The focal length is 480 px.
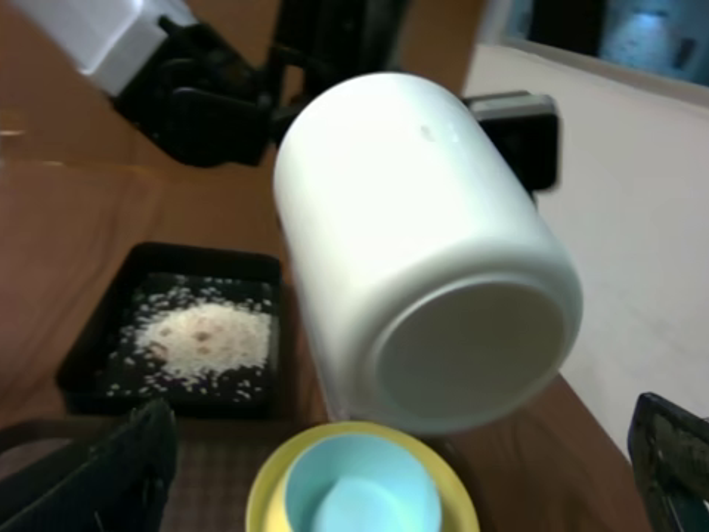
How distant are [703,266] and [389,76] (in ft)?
1.545

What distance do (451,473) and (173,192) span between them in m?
0.679

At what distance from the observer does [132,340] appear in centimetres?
53.1

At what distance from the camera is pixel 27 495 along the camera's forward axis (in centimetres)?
6.5

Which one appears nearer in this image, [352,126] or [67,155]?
[352,126]

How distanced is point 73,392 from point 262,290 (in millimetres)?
267

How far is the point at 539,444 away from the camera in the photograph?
0.524 meters

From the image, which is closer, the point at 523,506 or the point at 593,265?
the point at 523,506

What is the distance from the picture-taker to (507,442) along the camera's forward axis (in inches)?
20.31

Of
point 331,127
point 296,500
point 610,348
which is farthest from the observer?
point 610,348

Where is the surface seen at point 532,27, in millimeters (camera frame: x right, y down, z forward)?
(341, -456, 885)

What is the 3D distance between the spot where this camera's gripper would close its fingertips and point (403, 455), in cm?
34.1

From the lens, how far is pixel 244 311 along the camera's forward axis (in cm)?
61.6

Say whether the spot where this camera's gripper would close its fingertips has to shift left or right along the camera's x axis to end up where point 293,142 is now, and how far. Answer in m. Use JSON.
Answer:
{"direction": "left", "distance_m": 0.024}

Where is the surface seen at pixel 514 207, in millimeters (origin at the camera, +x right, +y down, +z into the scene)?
(35, -13, 103)

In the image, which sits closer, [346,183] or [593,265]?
[346,183]

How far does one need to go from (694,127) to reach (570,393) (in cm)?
35.2

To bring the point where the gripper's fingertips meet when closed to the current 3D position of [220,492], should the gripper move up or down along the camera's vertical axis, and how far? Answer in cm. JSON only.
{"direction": "down", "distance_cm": 15.1}

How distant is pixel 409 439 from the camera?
466 mm

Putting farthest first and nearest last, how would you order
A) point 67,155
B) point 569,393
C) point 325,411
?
point 67,155, point 569,393, point 325,411

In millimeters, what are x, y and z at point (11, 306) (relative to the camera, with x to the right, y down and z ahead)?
(-367, 44, 543)

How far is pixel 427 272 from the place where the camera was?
0.090 meters

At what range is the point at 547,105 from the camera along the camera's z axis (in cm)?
20.4

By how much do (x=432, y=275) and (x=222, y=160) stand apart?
0.210 meters

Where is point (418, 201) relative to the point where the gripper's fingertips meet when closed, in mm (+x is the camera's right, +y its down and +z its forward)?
(6, -48, 4)

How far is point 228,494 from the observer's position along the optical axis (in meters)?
0.400

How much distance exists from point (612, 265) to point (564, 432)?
0.687 feet
